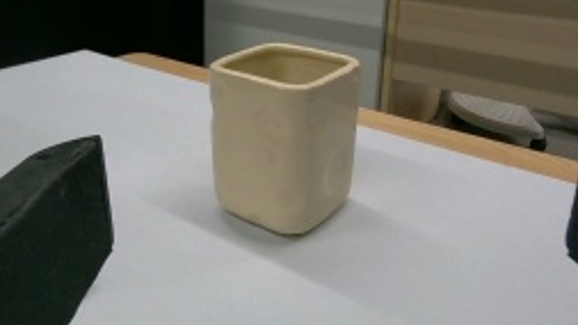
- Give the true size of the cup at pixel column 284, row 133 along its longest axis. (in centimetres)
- 13.3 cm
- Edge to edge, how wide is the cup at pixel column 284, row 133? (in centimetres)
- 9.5 cm
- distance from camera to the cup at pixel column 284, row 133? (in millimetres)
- 289 mm
